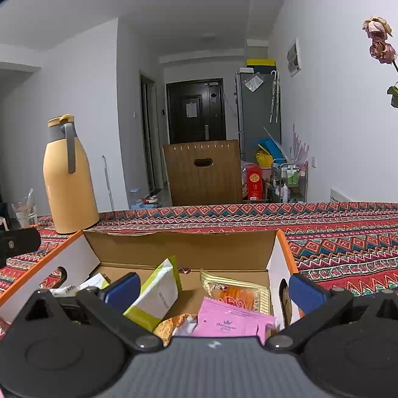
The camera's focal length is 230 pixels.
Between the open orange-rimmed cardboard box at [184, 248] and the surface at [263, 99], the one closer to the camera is the open orange-rimmed cardboard box at [184, 248].
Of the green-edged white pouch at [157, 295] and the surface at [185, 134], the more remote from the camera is the surface at [185, 134].
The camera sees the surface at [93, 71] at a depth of 2.35 metres.
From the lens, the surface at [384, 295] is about 0.06 metres away.
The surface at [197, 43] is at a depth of 3.47 metres.
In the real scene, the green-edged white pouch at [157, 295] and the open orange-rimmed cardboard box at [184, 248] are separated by 0.11 metres, point to point.
